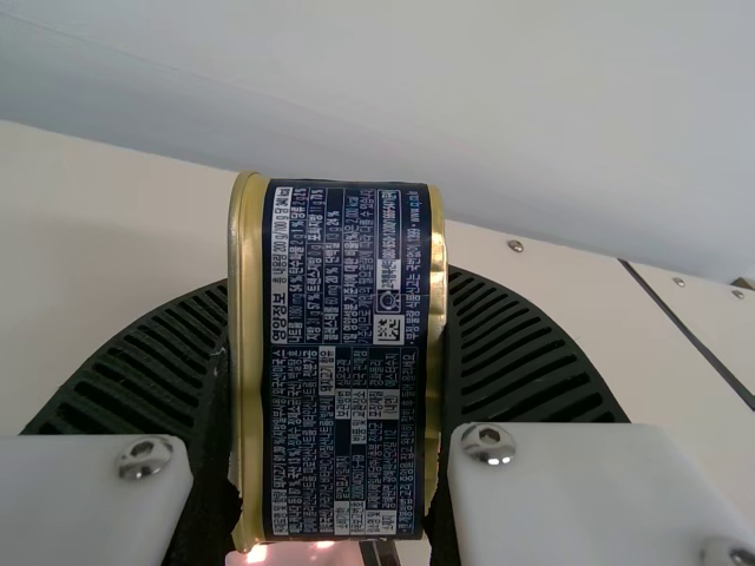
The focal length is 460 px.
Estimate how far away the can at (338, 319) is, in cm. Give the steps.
Actual size ≈ 8.2 cm
Edges: (336, 181), (342, 539)
Apparent size = √((342 − 336)² + (539 − 181)²) = 358 px
Distance from the camera = focal length × actual size ÷ apparent size = 460 × 8.2 ÷ 358 = 10.5 cm
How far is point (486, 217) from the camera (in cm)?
44.3
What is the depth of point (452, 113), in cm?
35.5
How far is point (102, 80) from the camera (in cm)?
26.6
